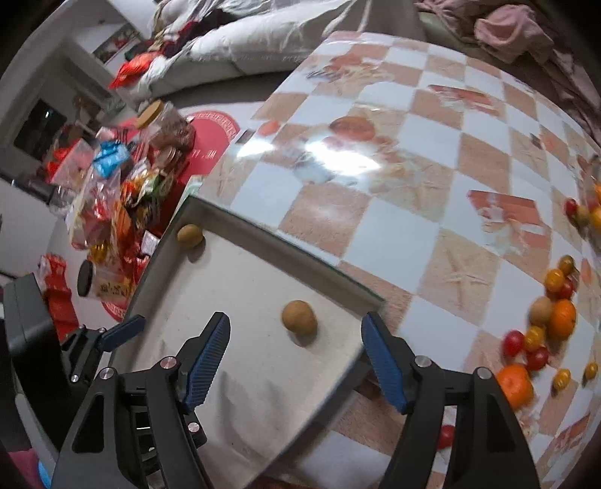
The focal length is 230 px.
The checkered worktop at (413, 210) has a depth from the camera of 0.175 m.
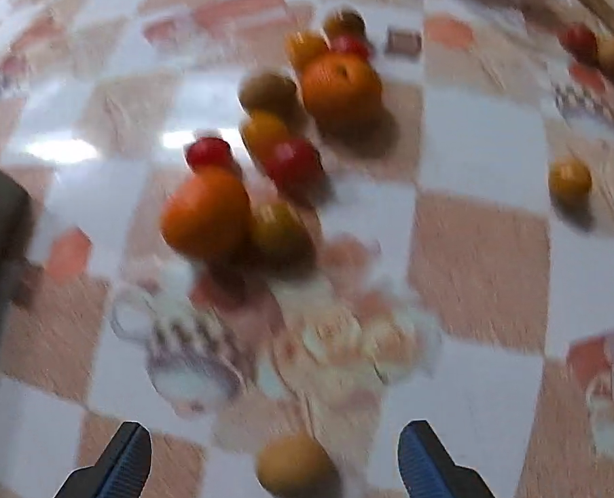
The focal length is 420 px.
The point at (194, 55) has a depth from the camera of 0.226 m.
